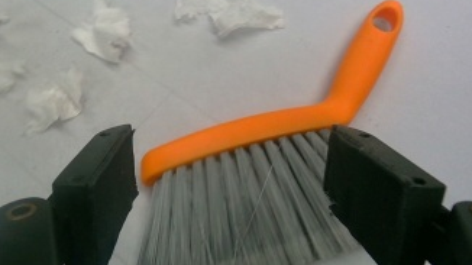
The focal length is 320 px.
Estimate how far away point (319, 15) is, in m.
0.226
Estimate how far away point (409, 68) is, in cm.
20.5
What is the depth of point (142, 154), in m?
0.181
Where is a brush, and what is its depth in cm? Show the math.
Pixel: (243, 225)
Edges: (243, 119), (331, 256)
Apparent size = √((331 - 243)² + (256 - 119)²) = 163 px
Physical size ≈ 7.8 cm
Depth = focal length × physical size / apparent size = 320 × 7.8 / 163 = 15.3 cm
